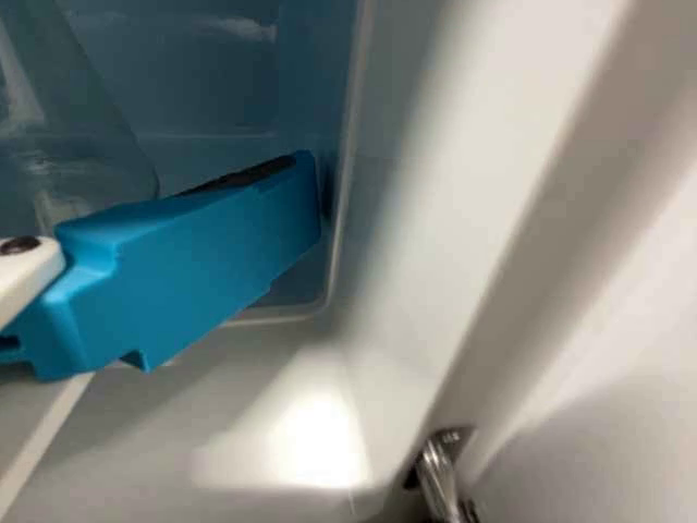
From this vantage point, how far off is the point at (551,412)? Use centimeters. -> Its depth is about 9.1 centimeters.
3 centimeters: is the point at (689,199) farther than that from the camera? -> yes
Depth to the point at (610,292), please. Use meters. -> It's roughly 0.076 meters from the lens.
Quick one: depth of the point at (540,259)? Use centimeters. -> About 7.7 centimeters.
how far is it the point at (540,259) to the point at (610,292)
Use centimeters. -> It's about 1.1 centimeters.
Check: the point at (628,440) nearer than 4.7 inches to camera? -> yes
